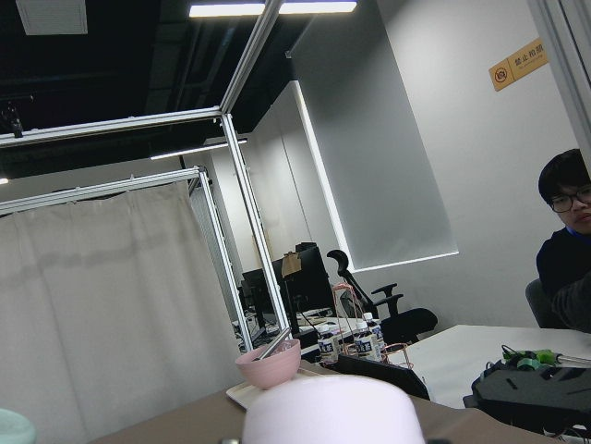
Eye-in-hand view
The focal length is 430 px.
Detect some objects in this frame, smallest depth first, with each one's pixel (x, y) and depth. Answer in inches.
plastic bottle: [367, 347]; 45.4 in
pink bowl: [278, 368]; 46.2 in
beige tray: [245, 394]; 47.8 in
plastic bottle: [372, 325]; 49.1 in
plastic bottle: [327, 341]; 51.2 in
black office chair: [540, 304]; 57.8 in
beige curtain: [114, 315]; 72.2 in
yellow wall sign: [533, 55]; 95.3 in

